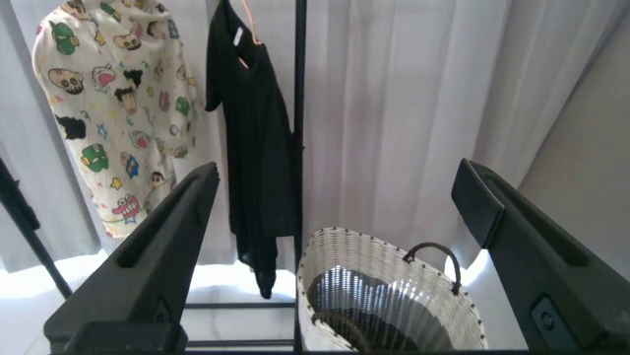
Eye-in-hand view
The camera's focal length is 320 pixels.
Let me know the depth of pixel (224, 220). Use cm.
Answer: 112.5cm
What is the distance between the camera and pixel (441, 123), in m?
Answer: 0.935m
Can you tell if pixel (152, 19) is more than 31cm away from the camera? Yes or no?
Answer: Yes
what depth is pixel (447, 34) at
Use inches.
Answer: 31.4in
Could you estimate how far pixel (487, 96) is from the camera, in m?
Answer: 0.930m
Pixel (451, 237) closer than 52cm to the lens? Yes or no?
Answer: No
